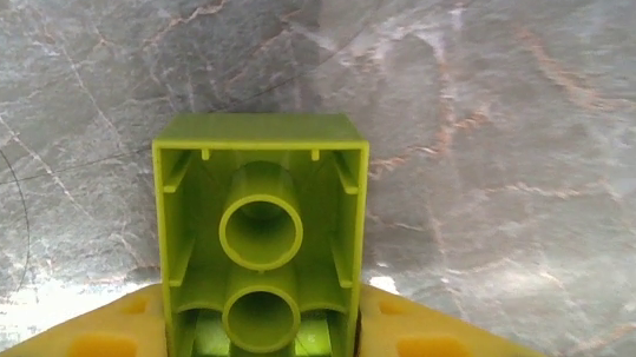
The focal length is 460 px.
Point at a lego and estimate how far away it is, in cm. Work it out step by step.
Position in the image: (261, 192)
Edges: (162, 268), (360, 268)
Apparent size = 360 - 162 = 198 px
Actual size ≈ 3.3 cm
Depth = focal length * actual size / apparent size = 460 * 3.3 / 198 = 7.7 cm
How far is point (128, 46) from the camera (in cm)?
9.4
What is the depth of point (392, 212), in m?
0.105
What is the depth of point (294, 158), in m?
0.089
